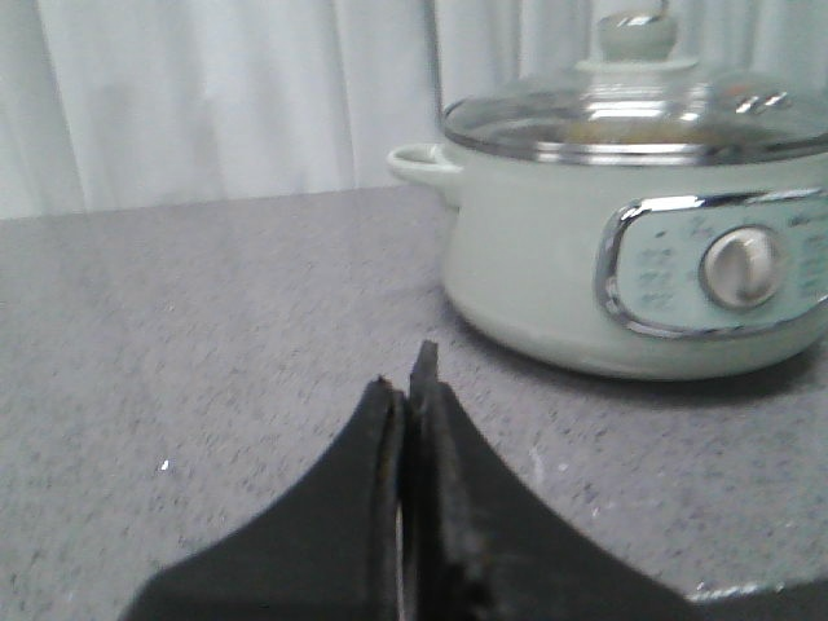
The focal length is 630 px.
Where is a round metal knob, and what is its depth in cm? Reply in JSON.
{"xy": [743, 265], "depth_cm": 29.7}
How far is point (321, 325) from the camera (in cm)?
45.2
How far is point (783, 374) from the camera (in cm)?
35.6
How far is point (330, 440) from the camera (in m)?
0.329
